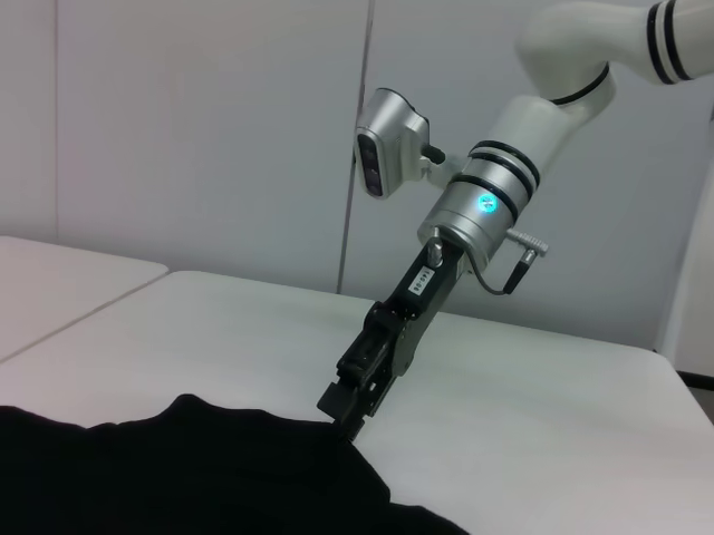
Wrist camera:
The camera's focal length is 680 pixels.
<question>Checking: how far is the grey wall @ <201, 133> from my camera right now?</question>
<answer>31.3 in</answer>
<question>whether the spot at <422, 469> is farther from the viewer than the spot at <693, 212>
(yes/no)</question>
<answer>No</answer>
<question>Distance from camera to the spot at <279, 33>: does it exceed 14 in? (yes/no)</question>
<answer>Yes</answer>
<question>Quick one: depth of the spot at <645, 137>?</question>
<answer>28.0 in</answer>
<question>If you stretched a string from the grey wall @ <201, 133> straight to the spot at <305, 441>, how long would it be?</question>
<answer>18.2 in</answer>
